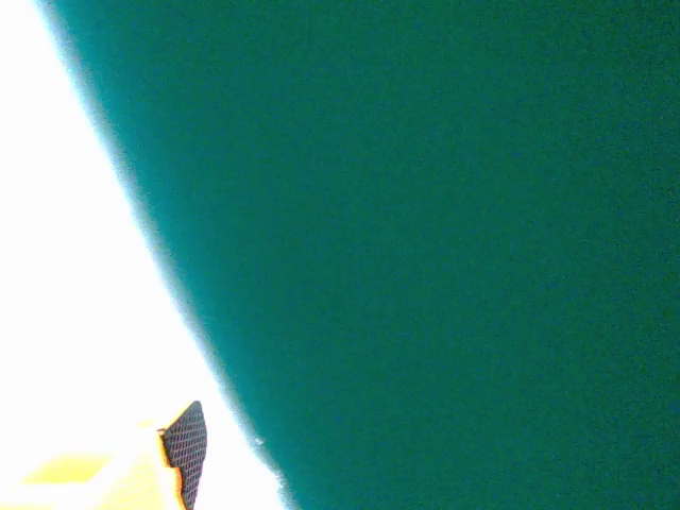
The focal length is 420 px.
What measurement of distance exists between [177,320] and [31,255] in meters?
0.049

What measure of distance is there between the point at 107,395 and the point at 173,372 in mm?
24

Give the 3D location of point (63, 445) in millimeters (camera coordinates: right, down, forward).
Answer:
(-47, 32, 70)

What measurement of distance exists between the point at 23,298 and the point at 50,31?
0.076 meters

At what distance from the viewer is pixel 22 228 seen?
121 mm

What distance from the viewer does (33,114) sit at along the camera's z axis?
0.374ft

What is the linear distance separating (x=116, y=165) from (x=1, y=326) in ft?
0.211

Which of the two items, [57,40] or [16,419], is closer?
[57,40]

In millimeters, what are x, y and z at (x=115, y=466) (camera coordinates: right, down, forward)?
(-34, 32, 63)

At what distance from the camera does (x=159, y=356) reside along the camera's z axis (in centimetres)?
12.2

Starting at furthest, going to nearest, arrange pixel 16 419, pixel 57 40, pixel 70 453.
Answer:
pixel 16 419 > pixel 57 40 > pixel 70 453

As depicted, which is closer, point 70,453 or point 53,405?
point 70,453

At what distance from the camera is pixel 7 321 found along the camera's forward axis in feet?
0.413

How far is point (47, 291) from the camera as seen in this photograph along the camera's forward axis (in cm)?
12.3

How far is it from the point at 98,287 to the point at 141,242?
0.021 m

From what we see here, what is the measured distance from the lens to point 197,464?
9.7 cm

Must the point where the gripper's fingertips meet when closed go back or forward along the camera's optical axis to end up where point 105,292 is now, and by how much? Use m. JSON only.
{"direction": "forward", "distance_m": 0.027}

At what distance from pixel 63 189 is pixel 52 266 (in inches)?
0.90

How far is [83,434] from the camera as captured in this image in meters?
0.073

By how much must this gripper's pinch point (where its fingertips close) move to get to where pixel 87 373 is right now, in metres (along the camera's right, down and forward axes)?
(-0.078, -0.001, 0.033)

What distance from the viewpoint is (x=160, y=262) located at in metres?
0.115

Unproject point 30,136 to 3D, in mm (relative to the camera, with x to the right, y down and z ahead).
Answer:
(-87, -34, 116)

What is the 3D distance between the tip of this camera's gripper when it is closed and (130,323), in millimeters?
70

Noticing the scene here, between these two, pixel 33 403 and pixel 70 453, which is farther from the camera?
pixel 33 403

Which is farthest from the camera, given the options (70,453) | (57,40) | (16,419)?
(16,419)

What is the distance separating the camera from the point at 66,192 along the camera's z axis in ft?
0.385
